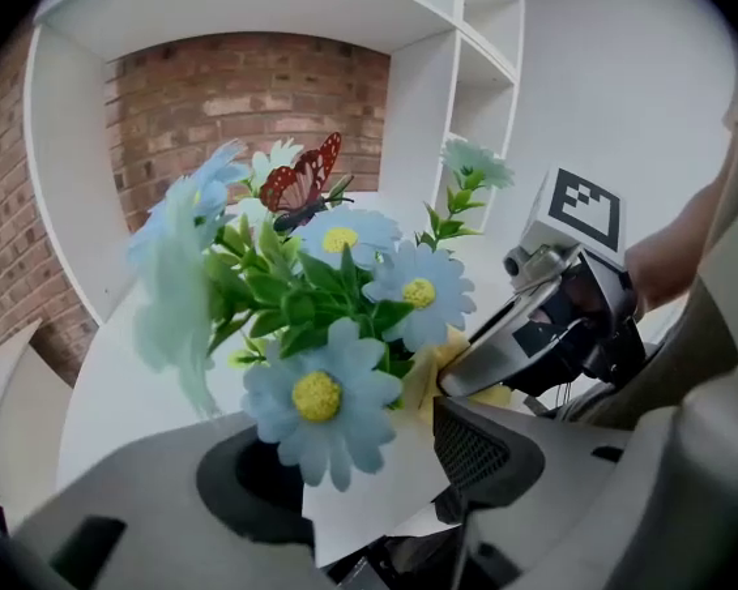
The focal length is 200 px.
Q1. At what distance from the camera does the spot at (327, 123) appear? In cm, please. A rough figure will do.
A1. Around 46 cm

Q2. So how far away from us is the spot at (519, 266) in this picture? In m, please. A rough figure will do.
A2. Around 0.14 m

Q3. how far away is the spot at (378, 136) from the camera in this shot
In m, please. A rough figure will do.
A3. Around 0.56 m

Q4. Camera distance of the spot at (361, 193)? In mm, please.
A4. Around 570 mm

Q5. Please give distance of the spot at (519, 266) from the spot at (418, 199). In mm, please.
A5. Around 387 mm

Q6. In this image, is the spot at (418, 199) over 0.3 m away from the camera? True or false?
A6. True

